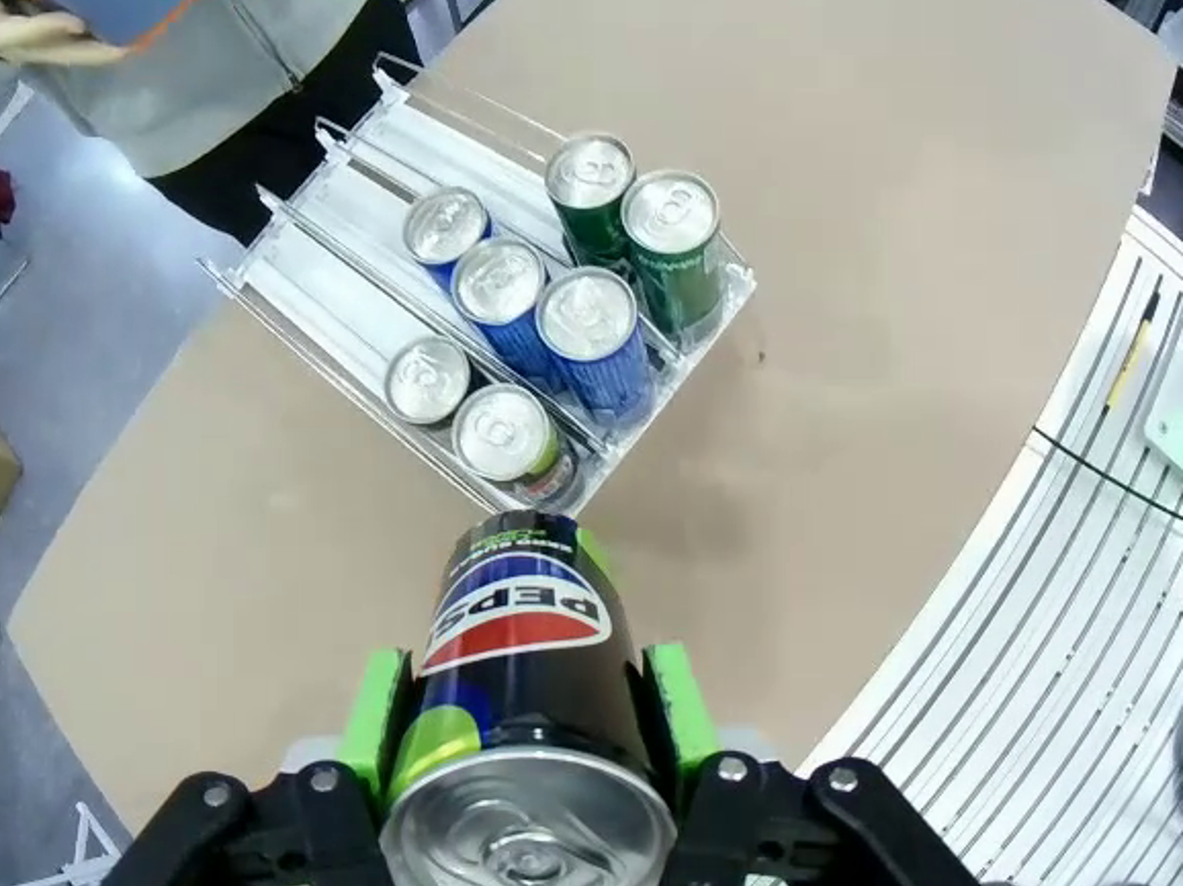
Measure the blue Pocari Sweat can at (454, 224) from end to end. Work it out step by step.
Actual span ≈ 4.8 cm
Edges: (418, 260), (478, 201)
Apparent span = sqrt((478 - 418)^2 + (260 - 201)^2) = 84 px
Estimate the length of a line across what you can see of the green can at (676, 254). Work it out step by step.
Actual span ≈ 4.4 cm
Edges: (632, 256), (714, 254)
Apparent span = sqrt((714 - 632)^2 + (256 - 254)^2) = 82 px
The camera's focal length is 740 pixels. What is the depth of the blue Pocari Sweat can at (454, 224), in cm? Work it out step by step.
Depth = focal length * actual span / apparent span = 740 * 4.8 / 84 = 42.3 cm
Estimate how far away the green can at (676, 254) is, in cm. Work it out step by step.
Depth = focal length * actual span / apparent span = 740 * 4.4 / 82 = 39.7 cm
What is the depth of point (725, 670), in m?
0.447
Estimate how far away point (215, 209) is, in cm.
75.1
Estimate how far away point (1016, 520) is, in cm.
53.6
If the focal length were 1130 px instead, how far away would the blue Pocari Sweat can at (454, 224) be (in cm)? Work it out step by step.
Depth = focal length * actual span / apparent span = 1130 * 4.8 / 84 = 64.6 cm
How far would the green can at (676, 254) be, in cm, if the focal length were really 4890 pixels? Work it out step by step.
Depth = focal length * actual span / apparent span = 4890 * 4.4 / 82 = 262.4 cm
